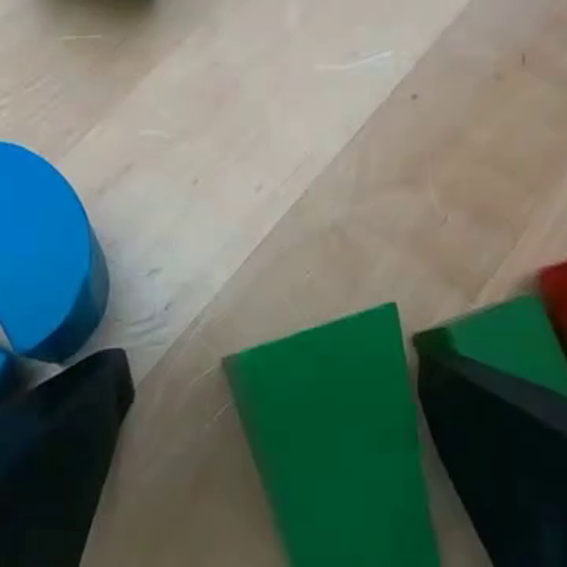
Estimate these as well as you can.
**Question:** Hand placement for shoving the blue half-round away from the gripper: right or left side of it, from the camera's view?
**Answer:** right

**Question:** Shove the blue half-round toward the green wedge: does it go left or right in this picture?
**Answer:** right

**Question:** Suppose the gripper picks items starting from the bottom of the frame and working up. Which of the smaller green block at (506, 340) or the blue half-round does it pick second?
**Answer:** the blue half-round

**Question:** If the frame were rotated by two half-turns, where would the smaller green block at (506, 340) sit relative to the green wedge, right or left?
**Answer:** right

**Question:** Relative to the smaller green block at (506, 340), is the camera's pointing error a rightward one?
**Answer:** no

